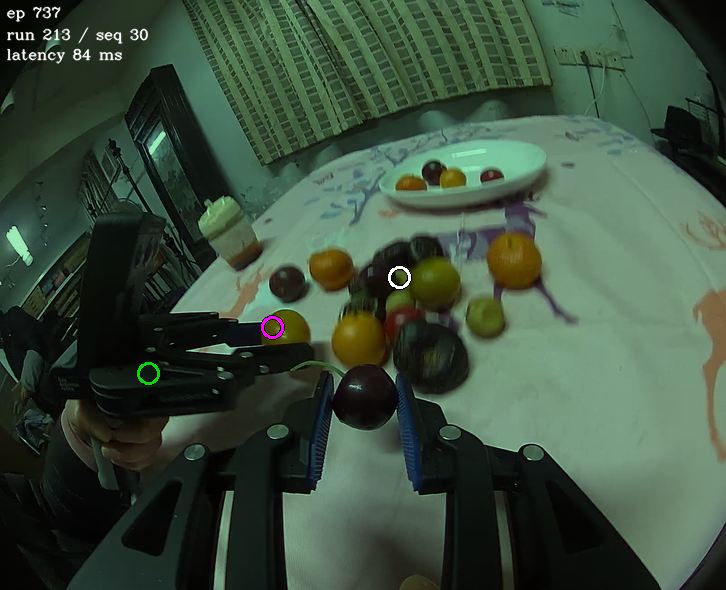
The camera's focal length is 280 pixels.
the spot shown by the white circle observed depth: 8.7 inches
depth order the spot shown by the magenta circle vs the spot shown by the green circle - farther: the spot shown by the magenta circle
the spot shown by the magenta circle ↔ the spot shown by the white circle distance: 4.2 inches
